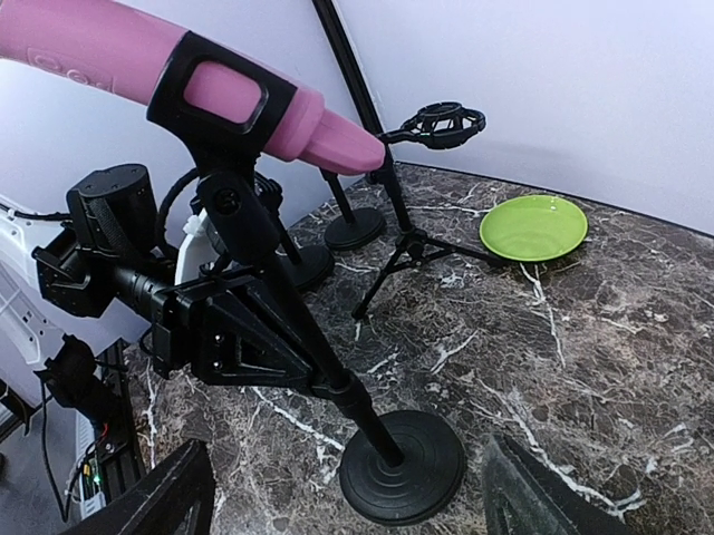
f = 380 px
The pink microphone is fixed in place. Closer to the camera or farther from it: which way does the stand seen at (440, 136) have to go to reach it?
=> closer
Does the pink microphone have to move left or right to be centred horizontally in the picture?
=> right
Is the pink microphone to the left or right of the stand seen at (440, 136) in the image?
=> left
